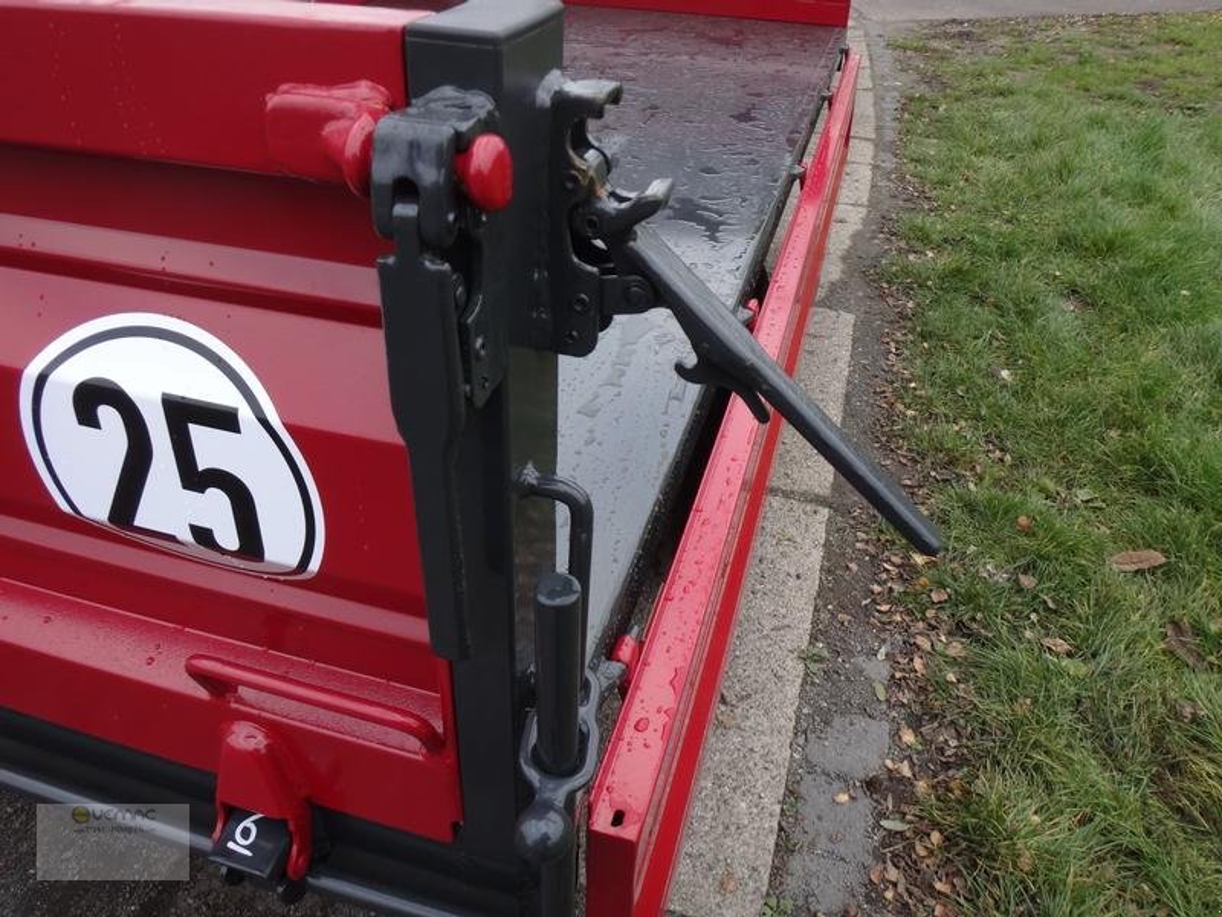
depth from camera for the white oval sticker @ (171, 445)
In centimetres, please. 83.1 cm.
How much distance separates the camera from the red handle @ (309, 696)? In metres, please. 0.859 m.
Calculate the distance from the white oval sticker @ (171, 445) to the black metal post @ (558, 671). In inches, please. 10.4 in.
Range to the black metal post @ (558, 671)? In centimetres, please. 77.8 cm.
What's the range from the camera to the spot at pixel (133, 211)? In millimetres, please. 804 mm.
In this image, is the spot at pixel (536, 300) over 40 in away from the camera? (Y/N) N.
